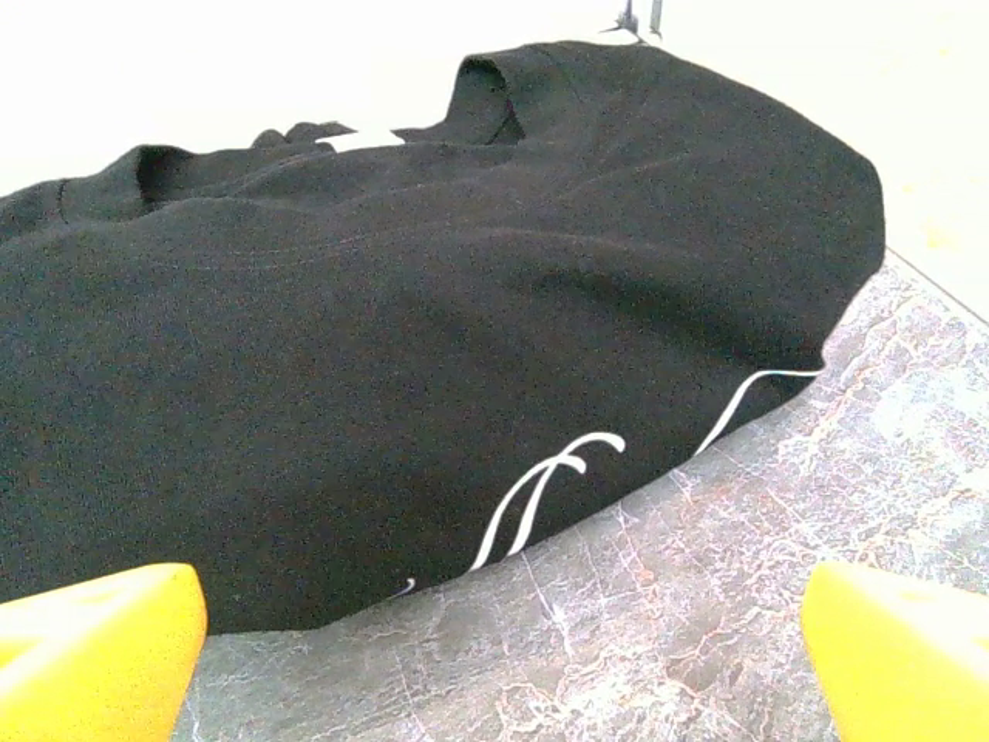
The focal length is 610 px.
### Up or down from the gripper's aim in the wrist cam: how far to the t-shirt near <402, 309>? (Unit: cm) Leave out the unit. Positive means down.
-2.1

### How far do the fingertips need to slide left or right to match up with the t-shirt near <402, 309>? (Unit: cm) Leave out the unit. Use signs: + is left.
2.4

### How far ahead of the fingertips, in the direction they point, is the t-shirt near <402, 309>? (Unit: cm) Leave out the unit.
6.9

